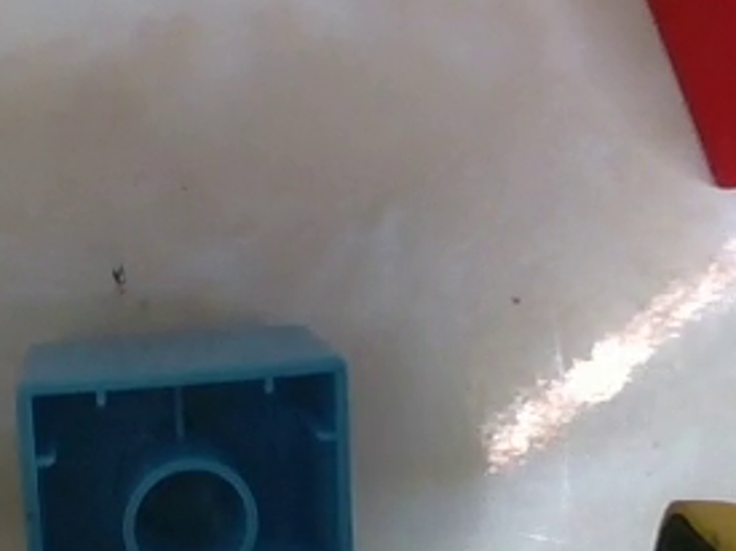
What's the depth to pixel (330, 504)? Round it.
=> 11 centimeters.
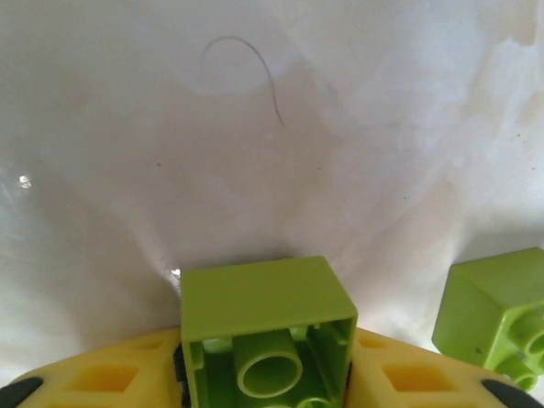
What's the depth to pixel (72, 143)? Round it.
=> 6 centimeters.
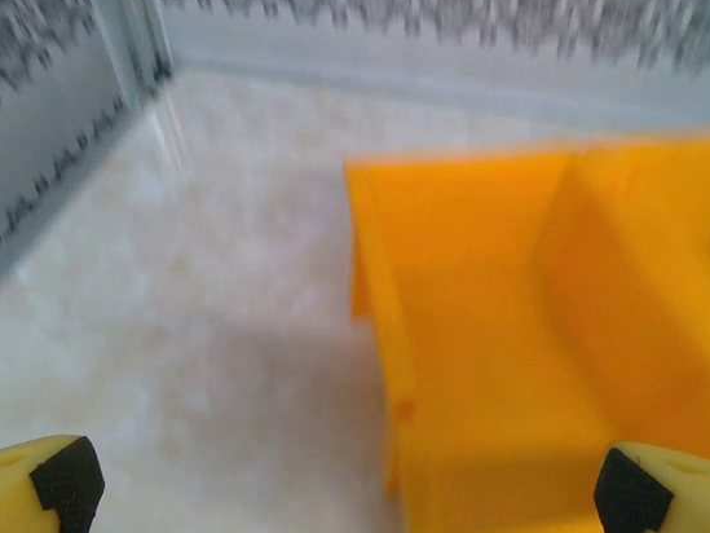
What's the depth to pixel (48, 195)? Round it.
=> 39 centimeters.
